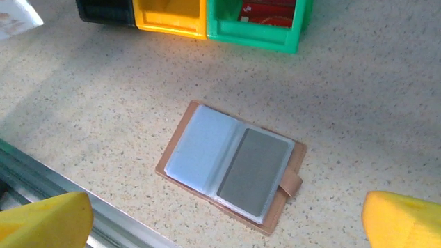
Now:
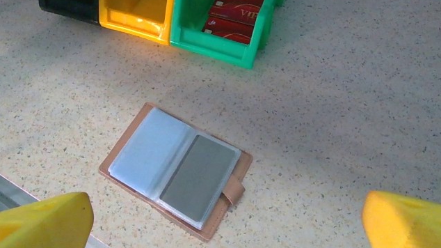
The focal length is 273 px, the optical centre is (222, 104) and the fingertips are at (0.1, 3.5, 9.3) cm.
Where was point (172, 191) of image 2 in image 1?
[229, 187]
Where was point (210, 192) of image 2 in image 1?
[267, 186]
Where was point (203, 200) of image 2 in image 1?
[260, 195]
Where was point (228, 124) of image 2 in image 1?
[277, 114]
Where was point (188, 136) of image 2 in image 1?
[237, 130]
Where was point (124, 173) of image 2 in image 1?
[180, 172]
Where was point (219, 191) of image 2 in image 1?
[276, 184]
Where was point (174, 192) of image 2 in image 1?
[230, 188]
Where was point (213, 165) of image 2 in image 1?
[267, 158]
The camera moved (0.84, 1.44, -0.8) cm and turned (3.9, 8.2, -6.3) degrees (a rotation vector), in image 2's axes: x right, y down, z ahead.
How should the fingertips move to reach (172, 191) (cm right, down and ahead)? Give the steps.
Match in image 1: (229, 187)
Lens distortion: small
Without the rotation = (229, 187) rotated by (-3.9, -8.2, 6.3) degrees = (179, 207)
Parallax in y = 207 - 191 = 16 px
Pixels from centre = 207 - 104 = 103 px
Depth = (focal length · move down - pixels from centre · move ahead) / parallax = (273 · 1.44 - 103 · (-0.8)) / 16 = (393.12 - (-82.4)) / 16 = 475.52 / 16 = 29.7 cm
Right of the camera = (x - centre x) · depth / focal length = (172 - 222) · 29.7 / 273 = -5.4 cm
Down from the camera = (y - centre y) · depth / focal length = (191 - 104) · 29.7 / 273 = 9.5 cm
From the fingertips = (right, down, depth) - fingertips = (-5.4, 9.5, 29.7) - (0.1, 3.5, 9.3) = (-5.5, 6.0, 20.4) cm
Between the fingers? no
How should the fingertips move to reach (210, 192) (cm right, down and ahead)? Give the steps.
Match in image 1: (267, 186)
Lens distortion: small
Without the rotation = (267, 186) rotated by (-3.9, -8.2, 6.3) degrees = (218, 208)
Parallax in y = 208 - 192 = 16 px
Pixels from centre = 208 - 104 = 104 px
Depth = (focal length · move down - pixels from centre · move ahead) / parallax = (273 · 1.44 - 104 · (-0.8)) / 16 = (393.12 - (-83.2)) / 16 = 476.32 / 16 = 29.8 cm
Right of the camera = (x - centre x) · depth / focal length = (210 - 222) · 29.8 / 273 = -1.3 cm
Down from the camera = (y - centre y) · depth / focal length = (192 - 104) · 29.8 / 273 = 9.6 cm
From the fingertips = (right, down, depth) - fingertips = (-1.3, 9.6, 29.8) - (0.1, 3.5, 9.3) = (-1.4, 6.1, 20.5) cm
Between the fingers? no
